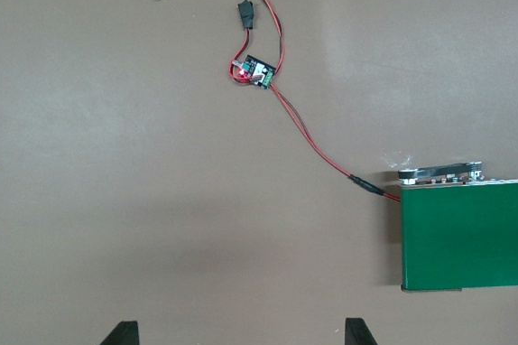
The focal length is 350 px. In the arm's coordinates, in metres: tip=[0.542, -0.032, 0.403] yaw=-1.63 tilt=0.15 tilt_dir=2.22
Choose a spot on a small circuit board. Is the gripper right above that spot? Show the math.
Small circuit board: at (252, 67)
Going straight down, the gripper lands at: (288, 187)
Gap right in the image ≈ -0.052 m
Gap up in the image ≈ 0.185 m
Image right, in the arm's axes = (cos(yaw), sin(yaw)) = (cos(-1.63), sin(-1.63)) = (-0.059, -0.998)
Image up, in the arm's axes = (-sin(yaw), cos(yaw)) = (0.998, -0.059)
Move = gap right × image right + gap up × image up = -0.052 × (-0.059, -0.998) + 0.185 × (0.998, -0.059) = (0.188, 0.041) m
New position = tip + move = (0.542, -0.032) + (0.188, 0.041) = (0.730, 0.009) m
Length of the move = √(0.188² + 0.041²) = 0.192 m
Lined up (within 0.02 m)? 0.192 ≥ 0.02, so no
